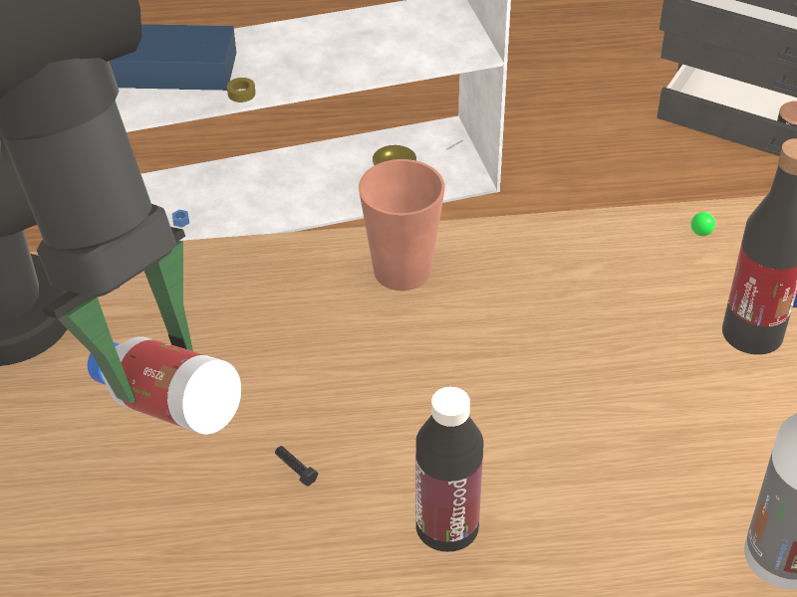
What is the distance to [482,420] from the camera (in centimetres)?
126.0

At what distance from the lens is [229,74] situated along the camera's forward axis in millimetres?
2526

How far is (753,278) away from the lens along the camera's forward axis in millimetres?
1253

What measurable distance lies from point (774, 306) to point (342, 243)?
0.450 m

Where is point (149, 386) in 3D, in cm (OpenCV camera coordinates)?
(-16.0, 5.7, 87.2)

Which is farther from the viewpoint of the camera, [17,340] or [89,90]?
[17,340]

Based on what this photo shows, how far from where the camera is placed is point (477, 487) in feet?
3.653

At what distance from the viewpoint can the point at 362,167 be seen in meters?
2.846

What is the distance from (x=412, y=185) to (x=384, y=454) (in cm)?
29.0

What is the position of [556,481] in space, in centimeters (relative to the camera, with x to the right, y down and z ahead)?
(14.1, 16.4, 121.0)

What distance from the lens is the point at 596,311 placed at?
1.359 meters

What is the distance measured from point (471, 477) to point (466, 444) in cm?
3.6

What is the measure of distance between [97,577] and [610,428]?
47.8 centimetres

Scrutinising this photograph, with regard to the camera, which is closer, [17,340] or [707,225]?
[17,340]

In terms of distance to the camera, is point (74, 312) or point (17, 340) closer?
point (74, 312)

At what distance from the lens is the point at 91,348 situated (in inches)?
34.02

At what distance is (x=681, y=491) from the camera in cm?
120.1

